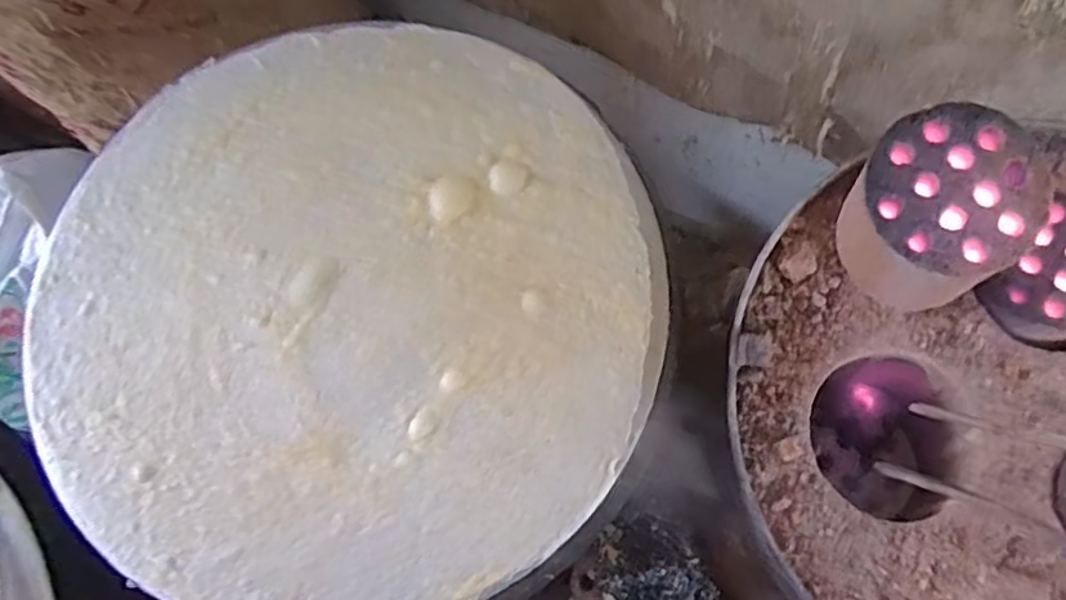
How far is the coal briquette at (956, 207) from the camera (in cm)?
46.4
